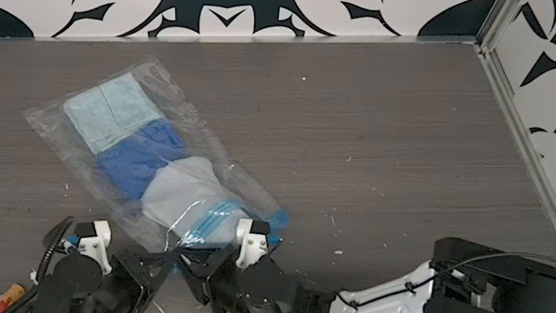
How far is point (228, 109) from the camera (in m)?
1.12
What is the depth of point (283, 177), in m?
1.00
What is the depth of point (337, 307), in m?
0.64
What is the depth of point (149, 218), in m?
0.94
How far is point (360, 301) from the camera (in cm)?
60.1
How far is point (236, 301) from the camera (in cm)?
72.2
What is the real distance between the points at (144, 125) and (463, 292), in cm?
64.3
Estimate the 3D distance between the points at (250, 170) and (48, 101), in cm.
42.4
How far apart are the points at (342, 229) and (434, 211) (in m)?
0.17
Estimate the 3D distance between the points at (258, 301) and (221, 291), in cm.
10.9
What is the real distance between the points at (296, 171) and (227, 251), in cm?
31.6
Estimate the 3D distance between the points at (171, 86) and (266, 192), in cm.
30.5
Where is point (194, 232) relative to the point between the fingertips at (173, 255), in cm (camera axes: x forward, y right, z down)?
0.8, 3.1, -3.3
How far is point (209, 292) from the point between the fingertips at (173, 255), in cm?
10.5
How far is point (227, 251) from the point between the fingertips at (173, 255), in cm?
10.9
